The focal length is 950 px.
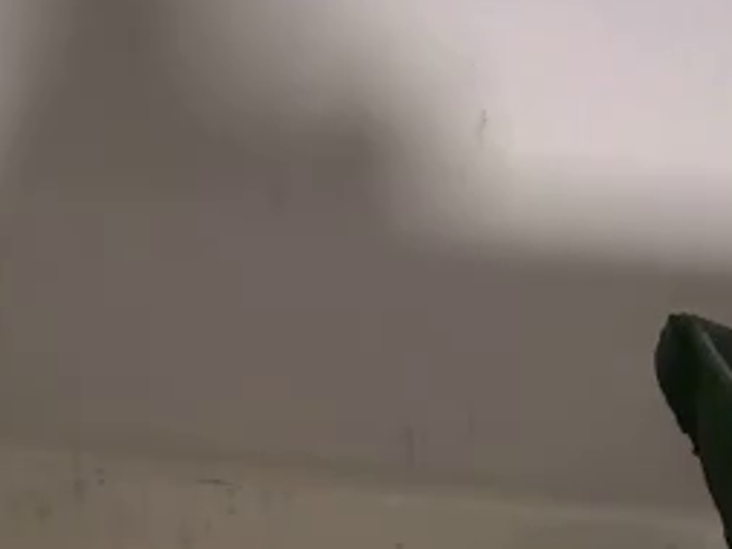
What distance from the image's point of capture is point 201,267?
25.7 cm

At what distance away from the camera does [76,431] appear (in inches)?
9.67

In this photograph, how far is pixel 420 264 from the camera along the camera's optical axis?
26.1 centimetres

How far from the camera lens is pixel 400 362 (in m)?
0.257

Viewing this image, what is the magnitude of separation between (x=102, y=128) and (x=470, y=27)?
10.5cm

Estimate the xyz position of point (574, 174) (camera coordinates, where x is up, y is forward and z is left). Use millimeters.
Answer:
(26, 266, -55)

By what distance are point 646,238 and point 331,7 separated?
10.6cm

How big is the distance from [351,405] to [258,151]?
0.074 m

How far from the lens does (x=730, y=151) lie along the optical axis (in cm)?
26.9

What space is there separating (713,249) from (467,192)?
0.067 m

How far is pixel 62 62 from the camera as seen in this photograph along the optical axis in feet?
0.855

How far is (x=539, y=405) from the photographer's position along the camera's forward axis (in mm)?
258

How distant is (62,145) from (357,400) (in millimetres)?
108

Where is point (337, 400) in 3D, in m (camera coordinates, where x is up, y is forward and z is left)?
(-0.034, 0.254, 0.008)

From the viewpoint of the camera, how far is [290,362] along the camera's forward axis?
25.5cm

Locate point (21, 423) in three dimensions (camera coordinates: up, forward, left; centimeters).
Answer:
(-4.1, 24.6, 9.5)

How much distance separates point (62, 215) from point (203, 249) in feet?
0.134

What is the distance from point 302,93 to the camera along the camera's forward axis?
10.39 inches
